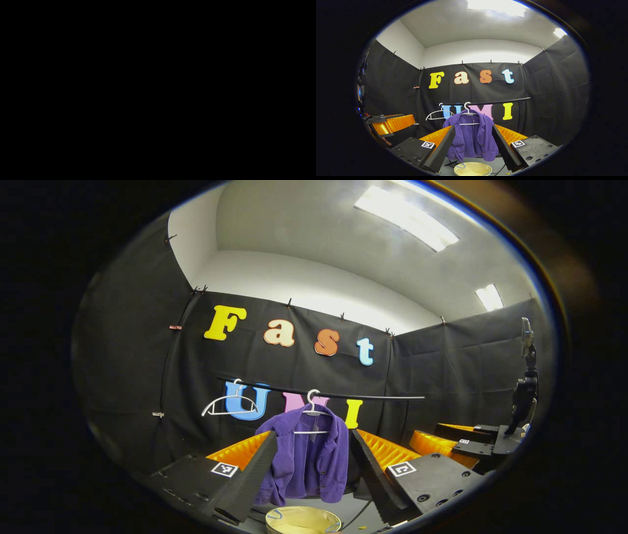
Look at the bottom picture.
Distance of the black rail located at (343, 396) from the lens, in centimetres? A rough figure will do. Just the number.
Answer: 53
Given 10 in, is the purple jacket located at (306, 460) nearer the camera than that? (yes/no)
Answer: No
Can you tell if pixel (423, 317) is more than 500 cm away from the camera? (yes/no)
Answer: No
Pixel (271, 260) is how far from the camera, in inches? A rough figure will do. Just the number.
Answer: 69
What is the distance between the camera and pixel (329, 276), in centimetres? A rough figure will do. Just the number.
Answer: 191
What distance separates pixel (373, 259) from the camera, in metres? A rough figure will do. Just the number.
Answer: 1.68
